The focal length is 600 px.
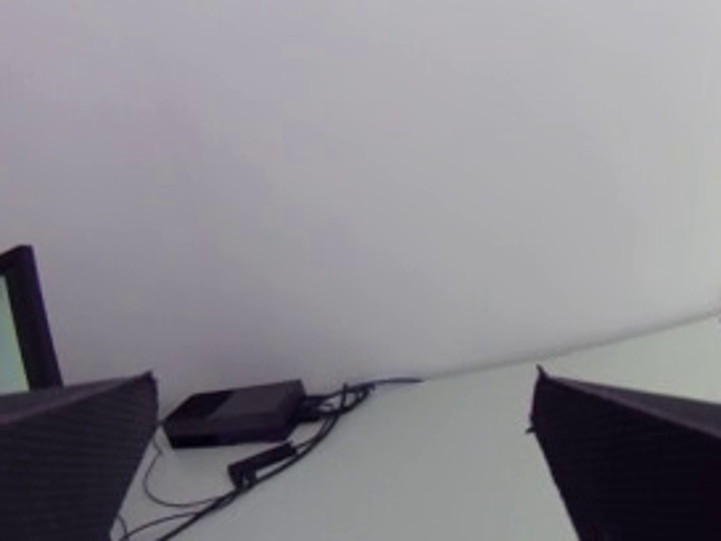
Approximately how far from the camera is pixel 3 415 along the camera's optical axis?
6.2 centimetres

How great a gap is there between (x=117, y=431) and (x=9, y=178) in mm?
1277

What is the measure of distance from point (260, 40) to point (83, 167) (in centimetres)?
44.6

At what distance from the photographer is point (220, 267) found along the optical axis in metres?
1.027

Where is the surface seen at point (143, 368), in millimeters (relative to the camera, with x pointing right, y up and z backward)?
(-439, -203, -1155)

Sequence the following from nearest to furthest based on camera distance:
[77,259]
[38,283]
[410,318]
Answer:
[38,283] → [410,318] → [77,259]

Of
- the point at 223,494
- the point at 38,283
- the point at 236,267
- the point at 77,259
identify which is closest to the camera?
the point at 38,283

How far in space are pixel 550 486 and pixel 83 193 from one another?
3.143 ft

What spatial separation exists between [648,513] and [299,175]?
2.920ft

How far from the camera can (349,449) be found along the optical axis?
2.716ft

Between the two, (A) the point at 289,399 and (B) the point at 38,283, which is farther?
(A) the point at 289,399

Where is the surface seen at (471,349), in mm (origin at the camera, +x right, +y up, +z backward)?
(177, -127, -942)

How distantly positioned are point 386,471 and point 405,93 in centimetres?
52.7

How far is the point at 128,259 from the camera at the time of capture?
1081mm

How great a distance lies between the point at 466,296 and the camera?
0.916m

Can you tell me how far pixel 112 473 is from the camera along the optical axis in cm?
8.5

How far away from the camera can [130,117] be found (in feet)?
3.233

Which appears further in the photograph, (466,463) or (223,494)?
(223,494)

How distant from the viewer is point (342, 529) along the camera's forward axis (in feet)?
2.126

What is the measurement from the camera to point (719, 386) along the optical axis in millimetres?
631

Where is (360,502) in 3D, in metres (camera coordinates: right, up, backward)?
(0.001, -0.285, -0.695)

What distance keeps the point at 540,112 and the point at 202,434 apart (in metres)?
0.746

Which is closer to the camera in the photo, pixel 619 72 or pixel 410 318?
pixel 619 72
